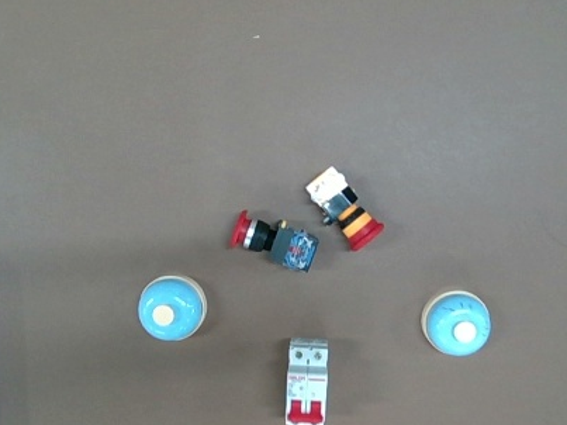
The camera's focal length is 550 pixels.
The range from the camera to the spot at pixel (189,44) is 0.527 m.
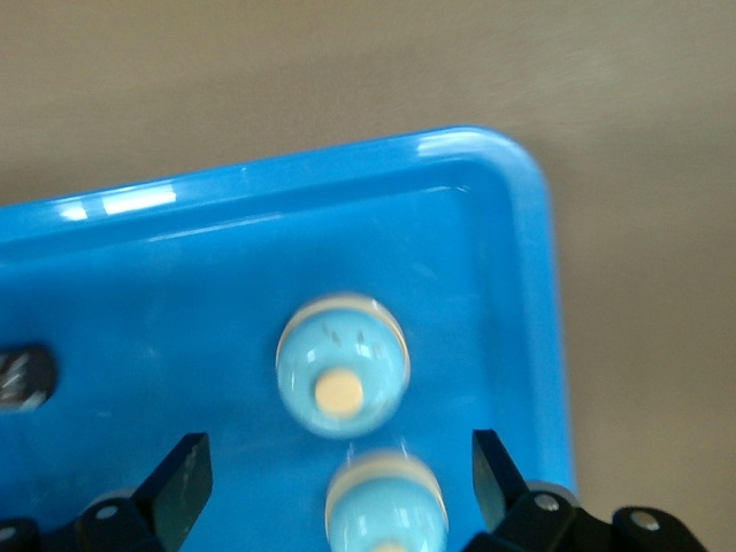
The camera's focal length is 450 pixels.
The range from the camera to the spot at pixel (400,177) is 0.187 m.
